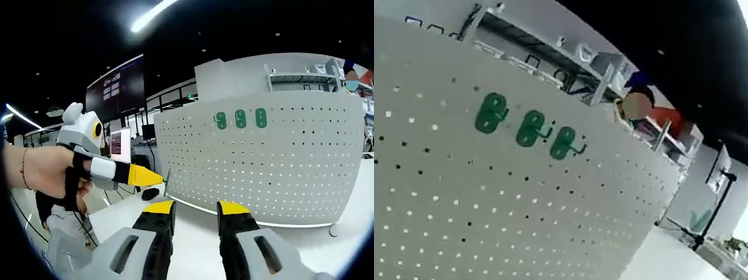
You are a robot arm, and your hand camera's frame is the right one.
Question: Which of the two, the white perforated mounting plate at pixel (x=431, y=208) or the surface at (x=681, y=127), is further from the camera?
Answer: The surface at (x=681, y=127).

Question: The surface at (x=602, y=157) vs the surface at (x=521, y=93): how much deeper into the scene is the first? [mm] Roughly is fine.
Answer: 91 mm.

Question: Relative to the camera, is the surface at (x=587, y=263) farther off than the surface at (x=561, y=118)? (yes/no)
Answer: Yes.

